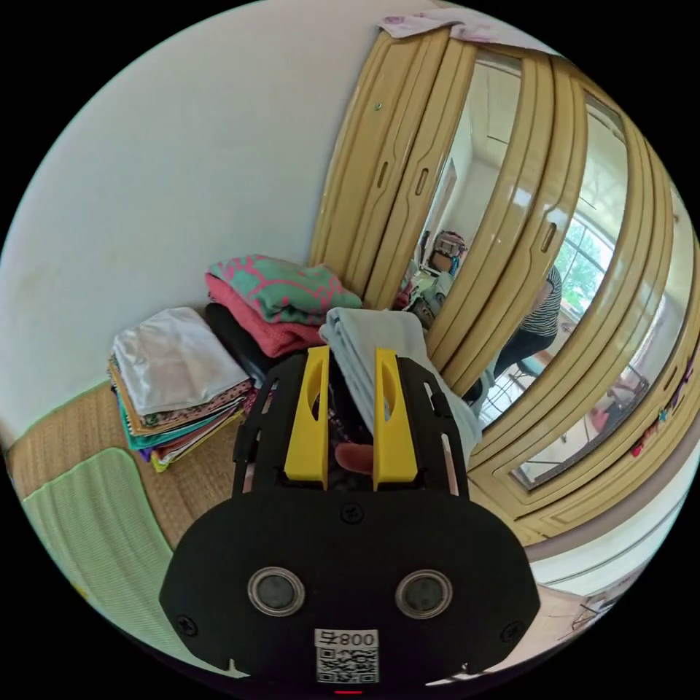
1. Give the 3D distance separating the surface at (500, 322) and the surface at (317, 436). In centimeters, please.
55.5 centimeters
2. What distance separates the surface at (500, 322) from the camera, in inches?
17.4 inches
